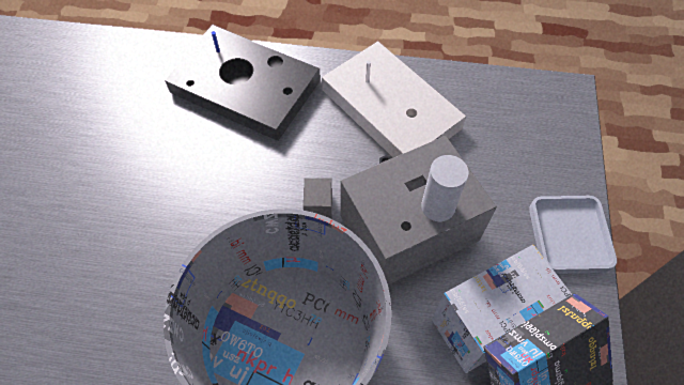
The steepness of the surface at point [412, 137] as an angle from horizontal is 0°.
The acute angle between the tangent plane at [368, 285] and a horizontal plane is 82°.
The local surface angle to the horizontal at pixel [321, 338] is 0°.
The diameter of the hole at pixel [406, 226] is 1 cm.
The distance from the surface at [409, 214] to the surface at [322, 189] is 10 cm.
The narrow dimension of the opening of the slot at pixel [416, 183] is 1 cm.
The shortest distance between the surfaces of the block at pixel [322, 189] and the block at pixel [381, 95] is 8 cm.
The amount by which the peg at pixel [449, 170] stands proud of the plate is 6 cm.
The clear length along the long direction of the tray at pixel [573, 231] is 7 cm.
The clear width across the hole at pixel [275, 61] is 2 cm.
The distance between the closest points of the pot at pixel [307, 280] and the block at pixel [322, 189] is 4 cm.
